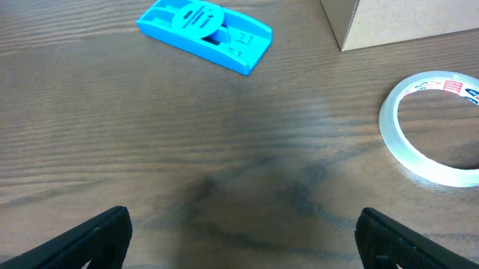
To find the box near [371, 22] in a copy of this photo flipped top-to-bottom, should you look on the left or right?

right

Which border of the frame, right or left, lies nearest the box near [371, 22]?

right

